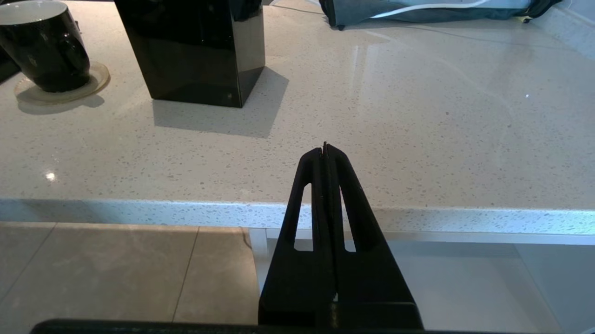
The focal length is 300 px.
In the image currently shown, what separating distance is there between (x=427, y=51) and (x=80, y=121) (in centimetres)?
50.1

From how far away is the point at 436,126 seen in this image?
0.350m

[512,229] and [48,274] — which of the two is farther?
[48,274]

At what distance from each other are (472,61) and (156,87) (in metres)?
0.463

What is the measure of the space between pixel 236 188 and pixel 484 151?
10.49 inches

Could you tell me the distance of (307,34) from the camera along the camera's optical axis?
0.525 meters

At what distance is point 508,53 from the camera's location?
0.495 metres

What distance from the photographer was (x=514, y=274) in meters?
0.927

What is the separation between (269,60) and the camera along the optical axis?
458 mm

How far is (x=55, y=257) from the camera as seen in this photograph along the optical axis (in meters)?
1.146

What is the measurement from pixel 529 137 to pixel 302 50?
33.1 cm

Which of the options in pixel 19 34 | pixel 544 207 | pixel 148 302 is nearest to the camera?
pixel 544 207

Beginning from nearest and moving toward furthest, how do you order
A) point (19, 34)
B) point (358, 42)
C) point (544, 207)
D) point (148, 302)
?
point (544, 207), point (19, 34), point (358, 42), point (148, 302)

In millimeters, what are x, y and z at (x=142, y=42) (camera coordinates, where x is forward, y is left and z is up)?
(337, 175, 140)

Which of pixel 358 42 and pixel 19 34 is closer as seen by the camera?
pixel 19 34

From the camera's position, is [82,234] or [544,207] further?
[82,234]

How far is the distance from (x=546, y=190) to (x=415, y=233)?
0.434 feet

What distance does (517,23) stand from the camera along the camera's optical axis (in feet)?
1.939

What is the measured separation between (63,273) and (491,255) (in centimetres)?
147.9

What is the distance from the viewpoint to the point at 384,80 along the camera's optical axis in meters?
0.415

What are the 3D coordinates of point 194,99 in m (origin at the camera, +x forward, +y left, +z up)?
(0.379, 0.131, 0.085)

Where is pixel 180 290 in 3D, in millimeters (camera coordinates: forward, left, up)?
(1073, 420, -441)

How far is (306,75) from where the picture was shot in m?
0.425
